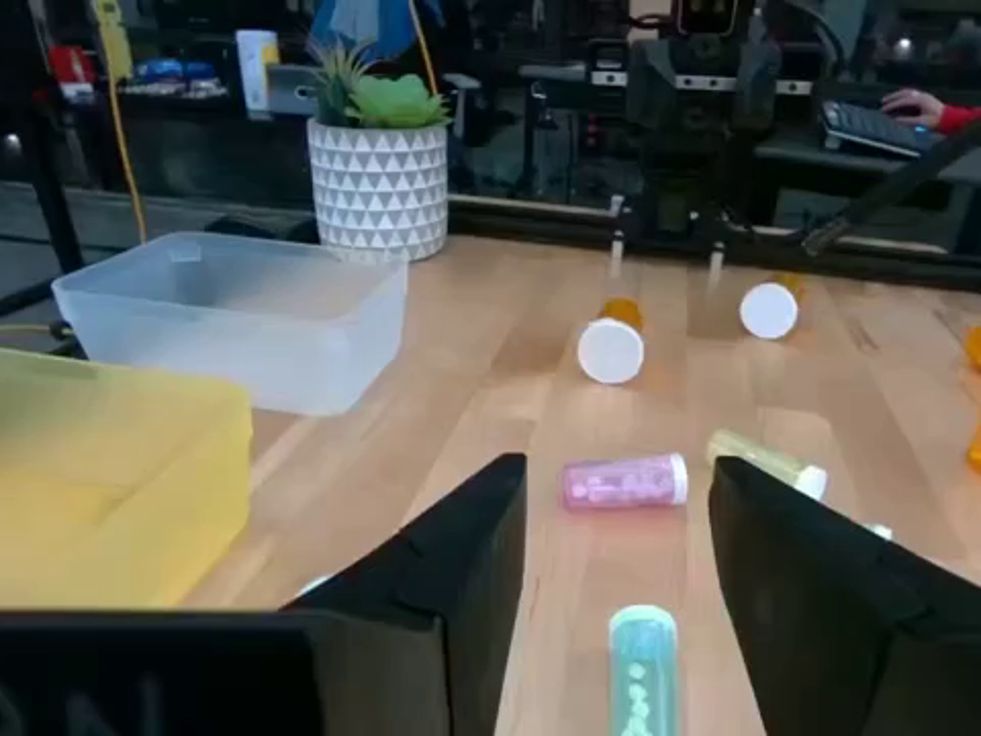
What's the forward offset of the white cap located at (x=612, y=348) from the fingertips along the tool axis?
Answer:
33.2 cm
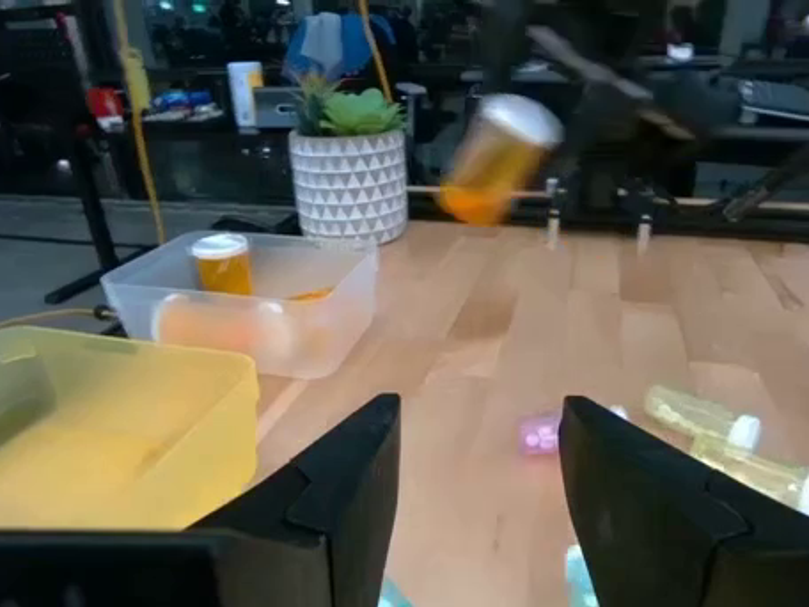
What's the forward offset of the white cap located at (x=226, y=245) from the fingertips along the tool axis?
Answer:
38.9 cm
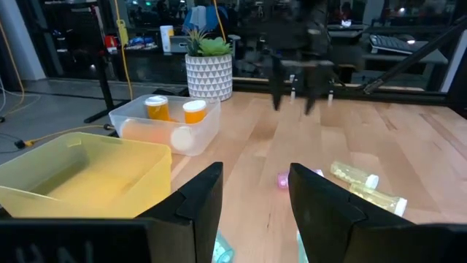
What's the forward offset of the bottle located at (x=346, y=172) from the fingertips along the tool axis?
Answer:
22.1 cm
